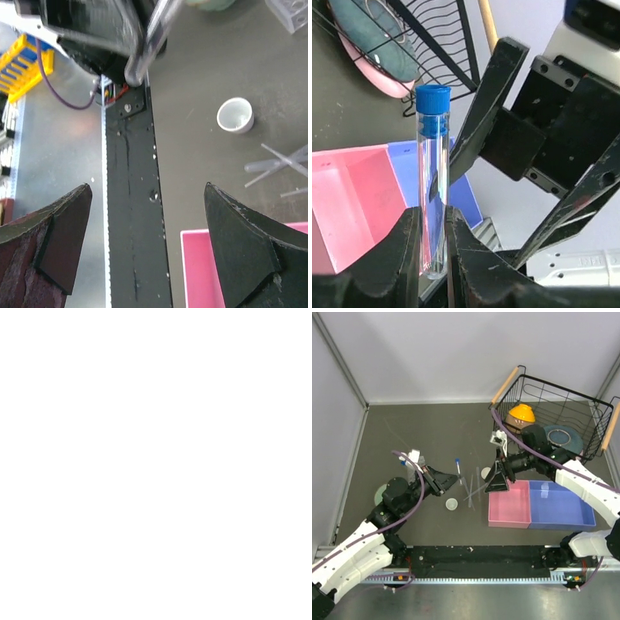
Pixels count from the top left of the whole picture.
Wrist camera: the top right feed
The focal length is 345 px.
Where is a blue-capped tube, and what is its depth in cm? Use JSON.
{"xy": [433, 163], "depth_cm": 13.2}
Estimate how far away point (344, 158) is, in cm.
41.0
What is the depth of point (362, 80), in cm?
57.8
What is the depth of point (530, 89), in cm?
25.1
